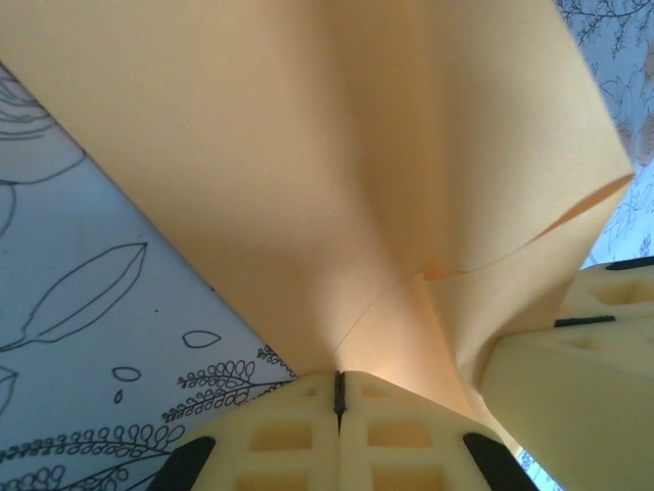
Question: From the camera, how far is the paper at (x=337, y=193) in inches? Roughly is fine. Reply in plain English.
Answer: Its depth is about 3 inches.

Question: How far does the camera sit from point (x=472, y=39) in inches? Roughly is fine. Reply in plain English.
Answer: Close to 4 inches.

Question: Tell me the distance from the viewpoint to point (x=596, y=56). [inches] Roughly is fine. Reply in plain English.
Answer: I'd say 6 inches.

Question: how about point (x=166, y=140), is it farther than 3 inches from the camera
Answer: Nope.

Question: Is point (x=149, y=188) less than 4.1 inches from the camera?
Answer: Yep.

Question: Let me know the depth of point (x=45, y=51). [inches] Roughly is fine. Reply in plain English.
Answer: I'd estimate 2 inches.

